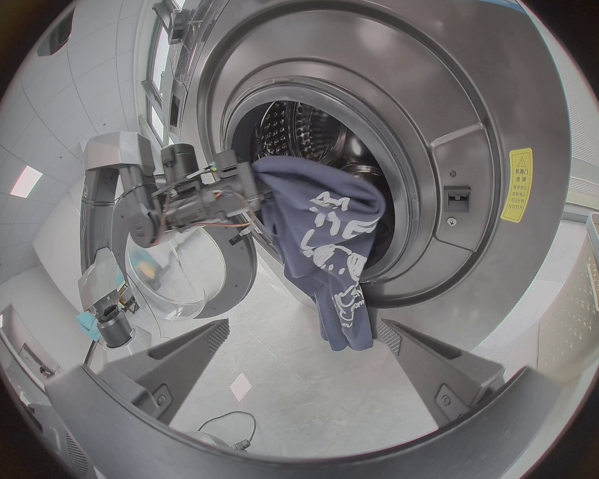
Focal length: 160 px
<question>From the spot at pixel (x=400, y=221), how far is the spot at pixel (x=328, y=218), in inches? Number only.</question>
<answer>2.9</answer>
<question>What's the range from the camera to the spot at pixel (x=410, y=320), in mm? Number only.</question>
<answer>232</answer>
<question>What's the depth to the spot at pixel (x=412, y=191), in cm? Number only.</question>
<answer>11.4</answer>
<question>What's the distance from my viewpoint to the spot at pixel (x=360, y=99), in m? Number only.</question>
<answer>0.090</answer>
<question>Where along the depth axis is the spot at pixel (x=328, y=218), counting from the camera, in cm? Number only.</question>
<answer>16.9</answer>
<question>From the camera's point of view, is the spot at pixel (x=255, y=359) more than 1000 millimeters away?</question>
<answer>no</answer>
